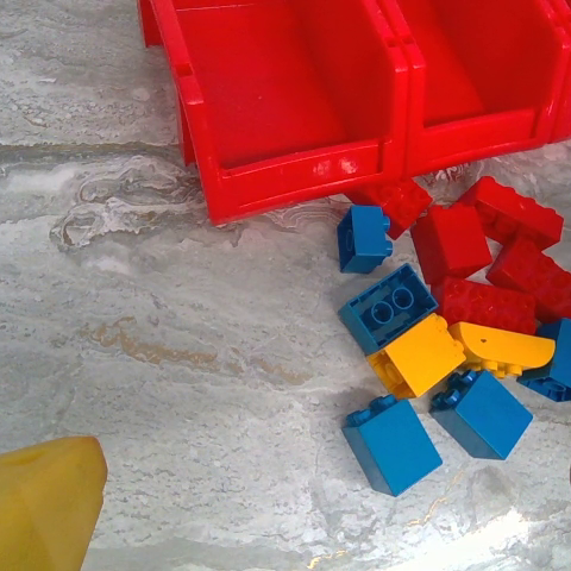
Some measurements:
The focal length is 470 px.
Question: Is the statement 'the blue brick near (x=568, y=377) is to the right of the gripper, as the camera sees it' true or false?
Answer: true

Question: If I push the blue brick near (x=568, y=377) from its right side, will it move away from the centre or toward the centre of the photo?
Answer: toward the centre

